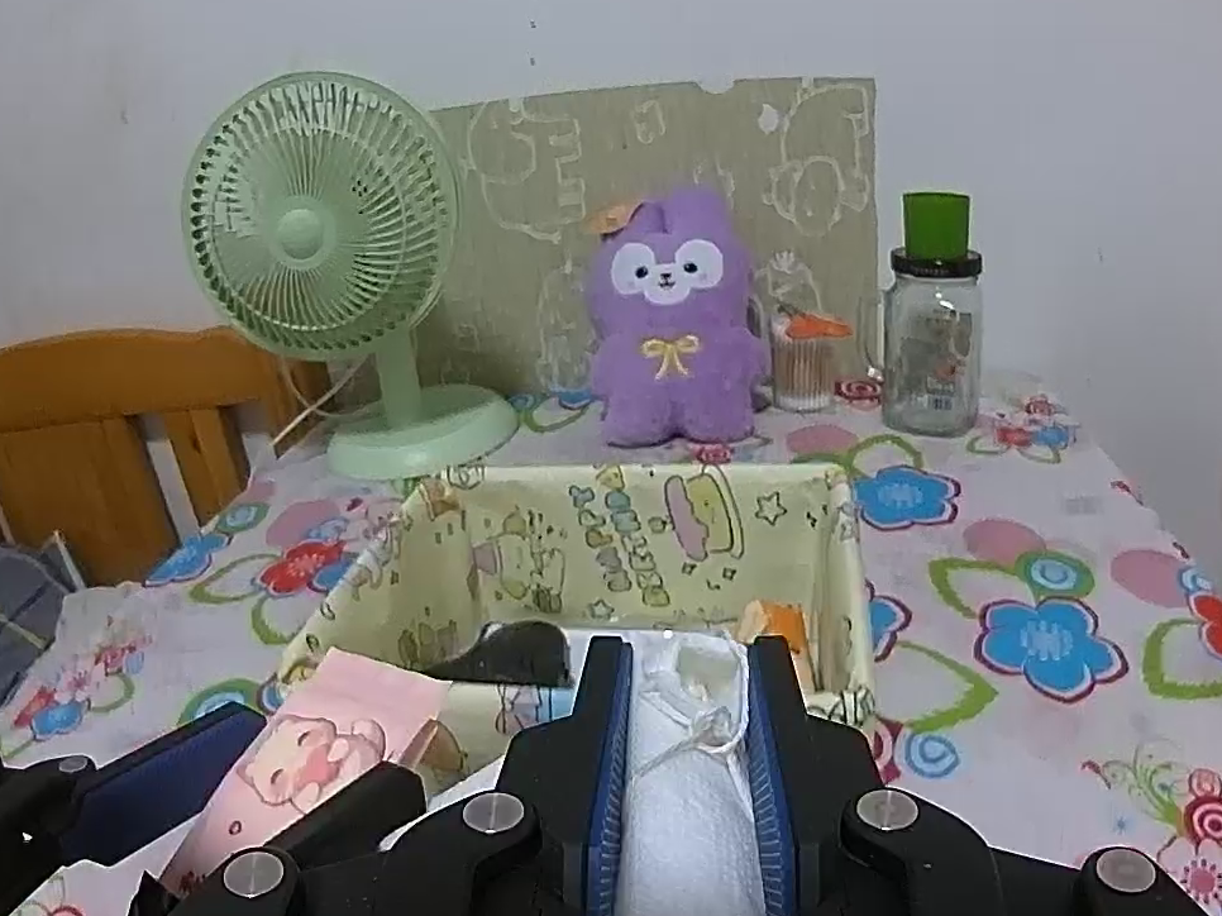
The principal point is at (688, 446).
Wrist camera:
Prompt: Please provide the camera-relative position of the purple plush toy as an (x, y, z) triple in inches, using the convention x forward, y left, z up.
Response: (23.2, 0.1, 3.1)

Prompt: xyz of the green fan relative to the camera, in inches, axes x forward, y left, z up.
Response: (18.2, 9.6, 7.3)

